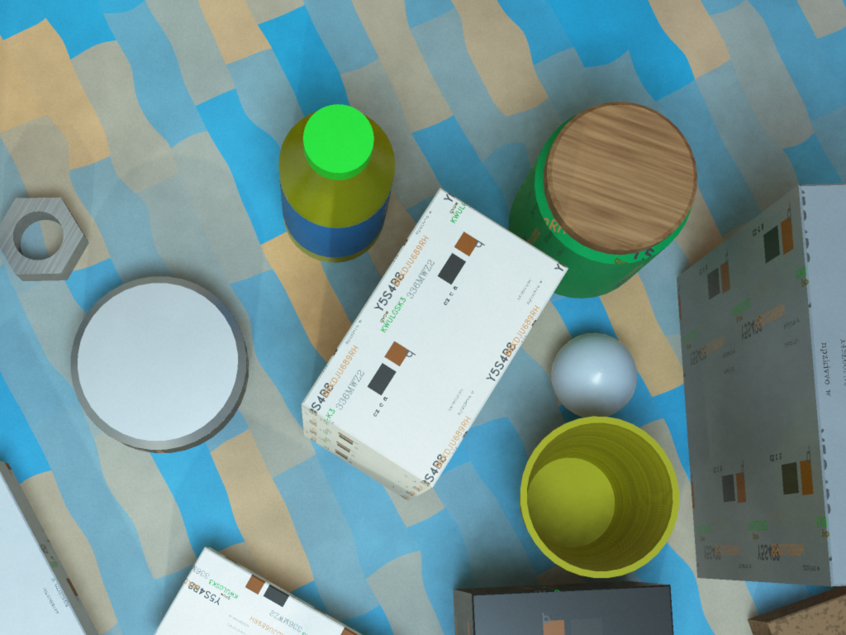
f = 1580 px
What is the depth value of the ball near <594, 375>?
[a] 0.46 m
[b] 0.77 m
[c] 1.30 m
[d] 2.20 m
[b] 0.77 m
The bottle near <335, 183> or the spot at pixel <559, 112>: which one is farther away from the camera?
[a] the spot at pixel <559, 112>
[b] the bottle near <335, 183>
[a] the spot at pixel <559, 112>
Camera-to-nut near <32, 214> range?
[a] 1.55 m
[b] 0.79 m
[b] 0.79 m
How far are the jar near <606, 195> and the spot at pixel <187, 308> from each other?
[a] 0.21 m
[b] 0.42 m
[a] 0.21 m
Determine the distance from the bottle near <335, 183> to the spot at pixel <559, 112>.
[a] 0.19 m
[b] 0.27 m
[a] 0.19 m
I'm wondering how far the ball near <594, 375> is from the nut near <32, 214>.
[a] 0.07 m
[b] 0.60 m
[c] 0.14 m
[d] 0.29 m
[d] 0.29 m
